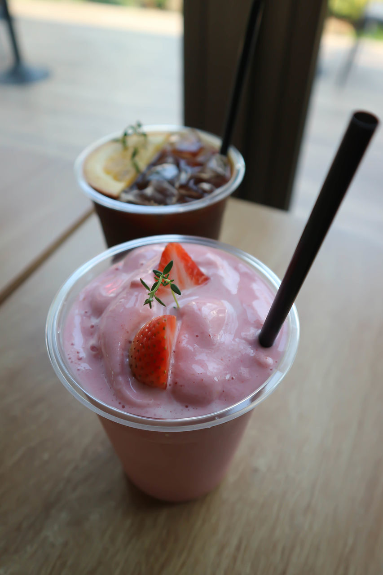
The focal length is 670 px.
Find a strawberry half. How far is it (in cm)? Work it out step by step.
Location: (153, 351)
Endpoints: (145, 384), (161, 316)
Apparent size = √((161 − 145)² + (384 − 316)²) = 70 px
Real size ≈ 2.8 cm
Distance from the camera = focal length × real size / apparent size = 670 × 2.8 / 70 = 26.8 cm
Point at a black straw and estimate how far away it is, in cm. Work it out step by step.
Location: (319, 220)
Endpoints: (264, 346), (369, 113)
Apparent size = √((369 − 264)² + (346 − 113)²) = 256 px
Real size ≈ 8.6 cm
Distance from the camera = focal length × real size / apparent size = 670 × 8.6 / 256 = 22.5 cm
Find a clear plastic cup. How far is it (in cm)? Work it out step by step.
Location: (165, 440)
Endpoints: (103, 254), (204, 493)
Apparent size = √((204 − 103)² + (493 − 254)²) = 259 px
Real size ≈ 11.0 cm
Distance from the camera = focal length × real size / apparent size = 670 × 11.0 / 259 = 28.5 cm
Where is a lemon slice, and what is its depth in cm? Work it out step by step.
Location: (121, 162)
Endpoints: (88, 182), (167, 133)
Apparent size = √((167 − 88)² + (182 − 133)²) = 93 px
Real size ≈ 5.4 cm
Distance from the camera = focal length × real size / apparent size = 670 × 5.4 / 93 = 38.9 cm
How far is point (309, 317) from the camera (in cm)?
38.1
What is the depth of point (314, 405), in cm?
33.9
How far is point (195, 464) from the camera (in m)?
0.28
